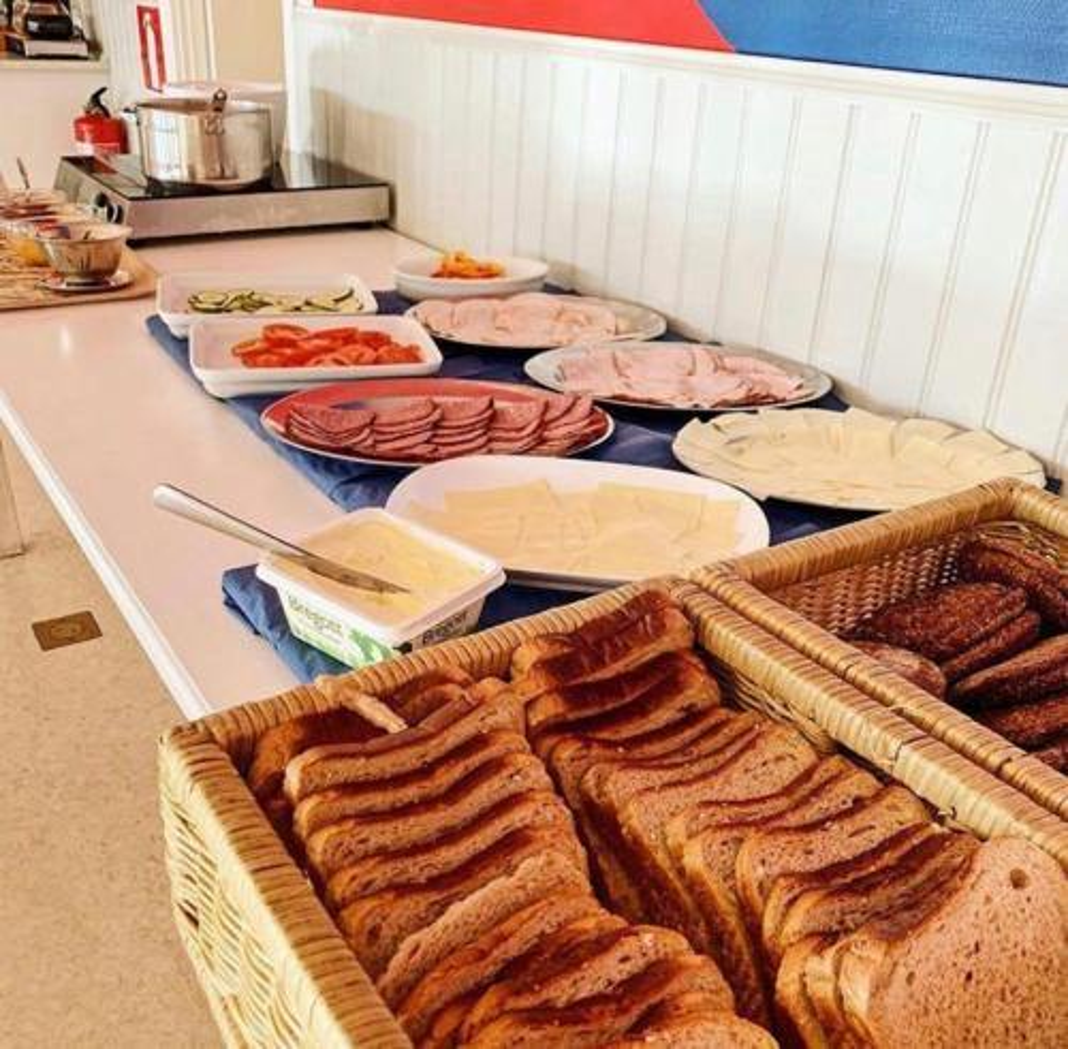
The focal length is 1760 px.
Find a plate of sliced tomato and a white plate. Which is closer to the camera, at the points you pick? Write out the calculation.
Plate of sliced tomato: at (306, 353), depth: about 160.4 cm
White plate: at (567, 481), depth: about 134.1 cm
Compare the depths: 134.1 < 160.4
Answer: white plate
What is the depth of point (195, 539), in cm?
126.7
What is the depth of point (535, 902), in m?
0.896
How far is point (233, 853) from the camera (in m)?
0.875
